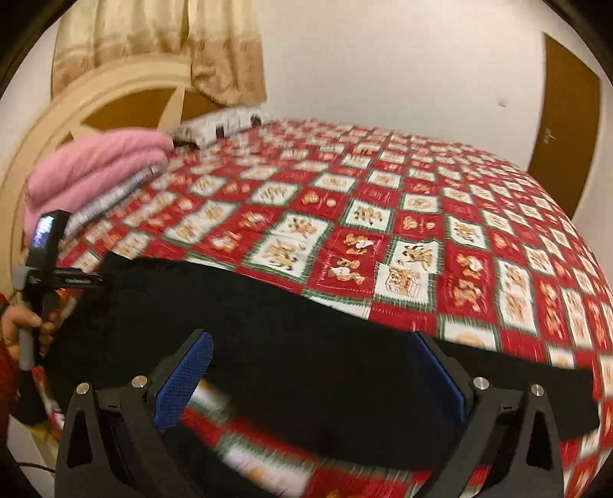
Tell me the distance between the camera and point column 183, row 448. (in millimetres) No need to be exact.
Answer:
Depth: 135mm.
Depth of point column 132, row 395 from the viewer, in millimetres? No need to be exact.
Answer:
54mm or so.
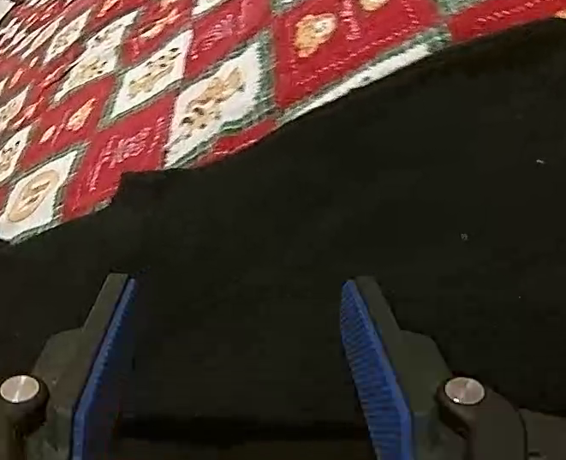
Tell me the distance between the camera and point column 381, row 35. (in millimetres) No need to be exact.
Answer:
Depth: 246mm.
Depth of point column 449, row 291 from the viewer, in millimetres? No need to be exact.
Answer:
151mm or so.
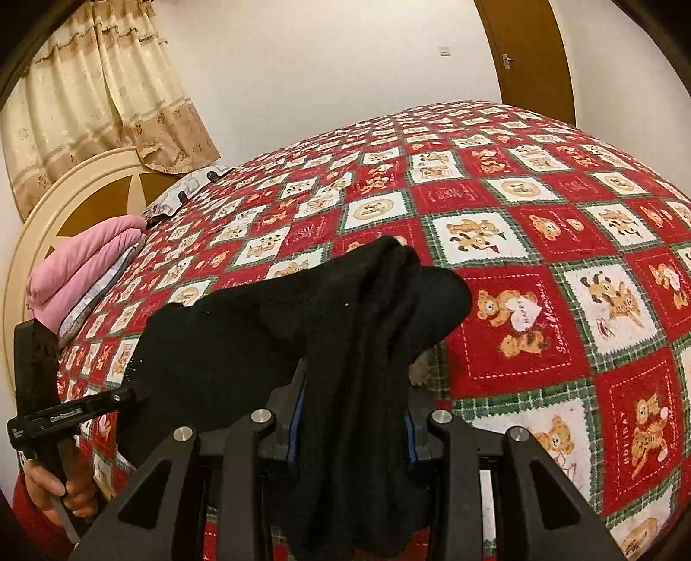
Tell me the distance between the camera and point column 352, row 95. (in millimetres) No need to be exact.
Answer:
Depth: 1657mm.
Depth of point column 340, row 103 from the viewer, in millimetres? No need to be exact.
Answer:
1704mm or so.
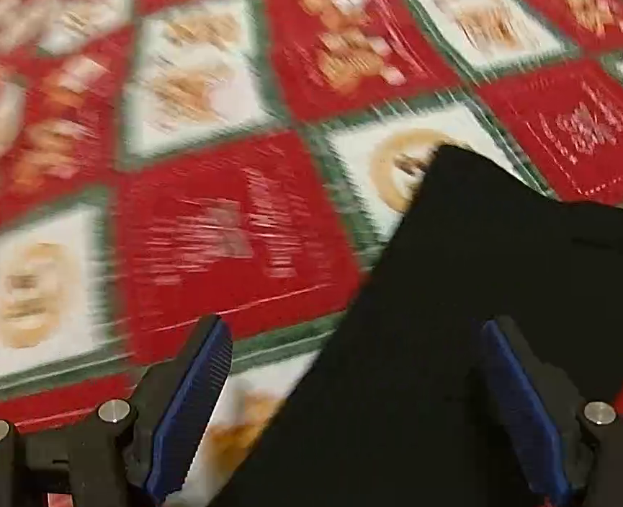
Tell me the distance between the camera and point column 594, row 37. (in millimetres) No need to be exact.
Answer:
Depth: 214mm.
Depth of point column 499, row 128 from the viewer, in millimetres? No need to be exact.
Answer:
186mm or so.
